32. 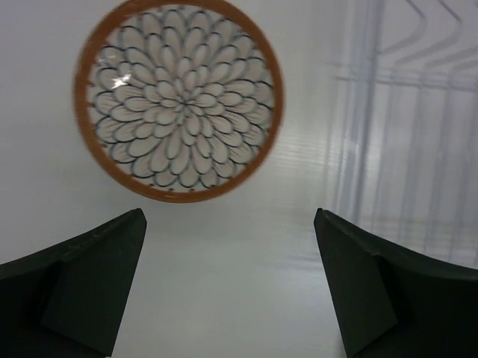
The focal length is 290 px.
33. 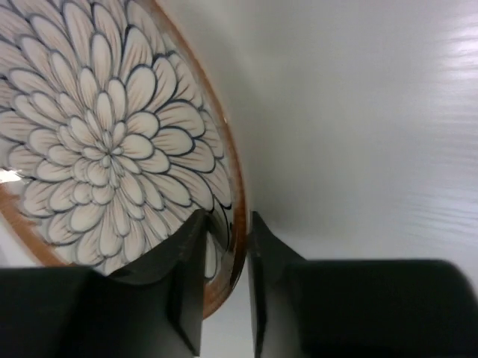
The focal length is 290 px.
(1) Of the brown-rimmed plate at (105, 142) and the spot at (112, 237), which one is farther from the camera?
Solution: The spot at (112, 237).
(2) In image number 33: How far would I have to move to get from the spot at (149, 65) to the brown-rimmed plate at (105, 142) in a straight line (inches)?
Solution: 2.1 inches.
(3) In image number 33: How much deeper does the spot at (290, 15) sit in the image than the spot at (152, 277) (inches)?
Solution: 1.8 inches.
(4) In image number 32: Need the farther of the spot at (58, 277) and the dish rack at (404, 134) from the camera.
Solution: The dish rack at (404, 134).
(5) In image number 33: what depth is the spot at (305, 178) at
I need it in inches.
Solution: 5.3 inches.
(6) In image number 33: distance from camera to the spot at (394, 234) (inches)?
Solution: 5.0 inches.
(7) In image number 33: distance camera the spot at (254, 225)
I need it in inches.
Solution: 4.6 inches.
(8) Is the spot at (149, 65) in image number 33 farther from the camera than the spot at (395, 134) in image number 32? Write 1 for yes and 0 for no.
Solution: 0
